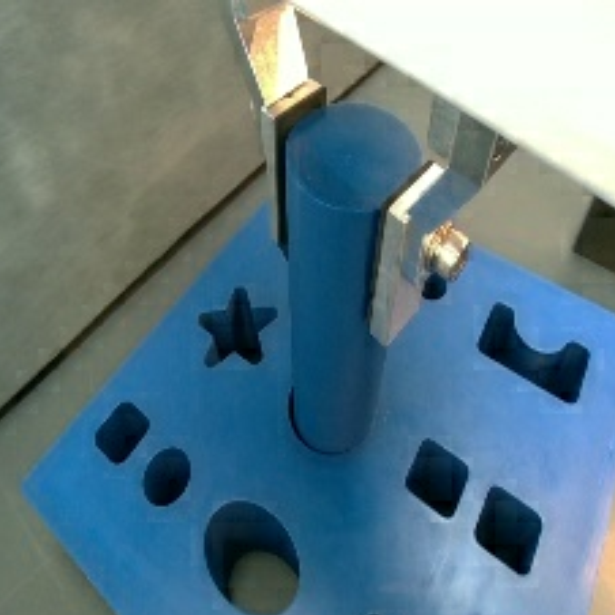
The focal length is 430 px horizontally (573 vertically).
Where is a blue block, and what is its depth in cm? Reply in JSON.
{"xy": [461, 545], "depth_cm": 17.4}
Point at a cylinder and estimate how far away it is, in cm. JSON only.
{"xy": [344, 161], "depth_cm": 12.5}
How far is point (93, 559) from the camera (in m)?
0.181
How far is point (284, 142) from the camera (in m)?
0.133
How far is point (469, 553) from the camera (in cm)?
17.2
